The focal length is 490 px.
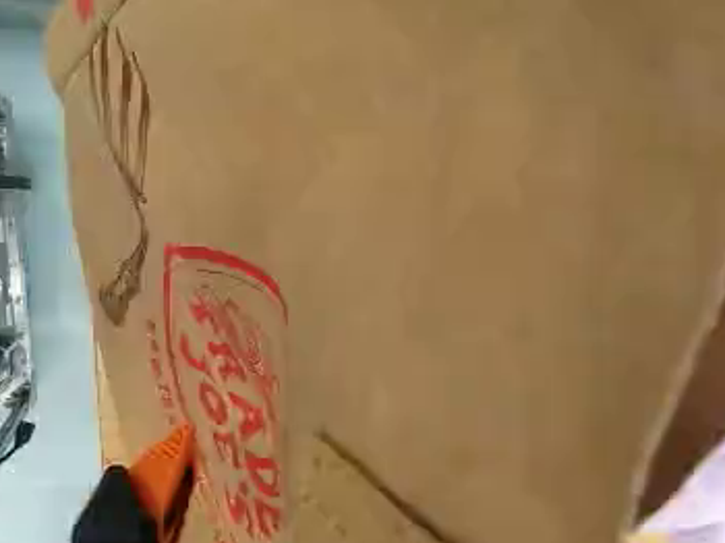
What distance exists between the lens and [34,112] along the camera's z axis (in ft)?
2.81

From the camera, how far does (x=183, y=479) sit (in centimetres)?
15.7

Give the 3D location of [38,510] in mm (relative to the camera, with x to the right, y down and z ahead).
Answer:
(-727, 533, 940)

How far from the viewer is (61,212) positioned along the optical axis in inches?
35.22

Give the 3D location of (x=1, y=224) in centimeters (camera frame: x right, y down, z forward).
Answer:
(-62.0, -8.8, 78.4)

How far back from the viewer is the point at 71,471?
0.96 m

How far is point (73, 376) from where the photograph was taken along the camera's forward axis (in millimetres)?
936

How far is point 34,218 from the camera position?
87.5cm

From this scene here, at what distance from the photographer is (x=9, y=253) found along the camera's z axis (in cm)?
82.8

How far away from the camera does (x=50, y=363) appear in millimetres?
915
